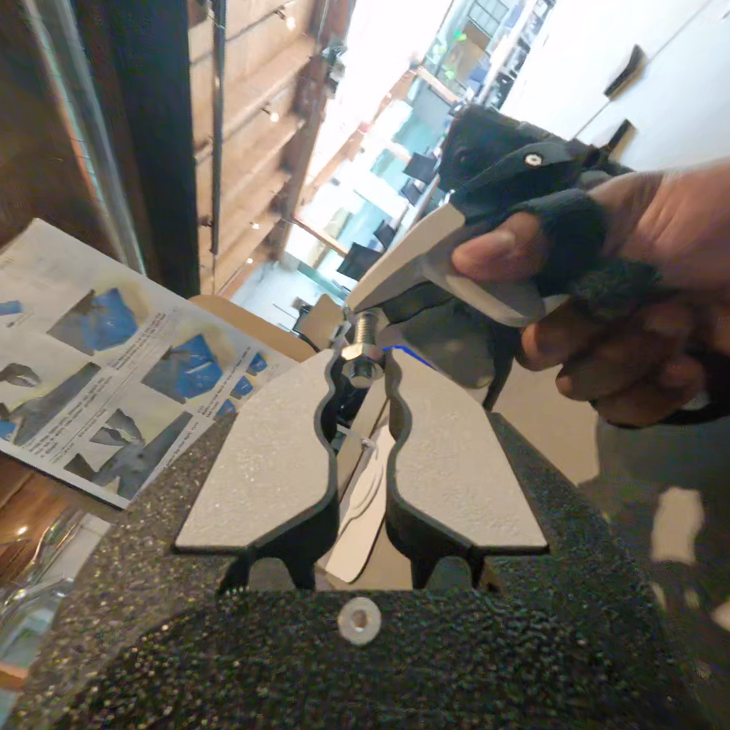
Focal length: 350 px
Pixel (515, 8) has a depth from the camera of 467 cm.
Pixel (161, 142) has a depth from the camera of 274 cm.
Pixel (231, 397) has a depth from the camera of 51 cm.
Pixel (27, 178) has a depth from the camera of 281 cm.
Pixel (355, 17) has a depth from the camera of 518 cm.
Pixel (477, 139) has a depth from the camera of 21 cm.
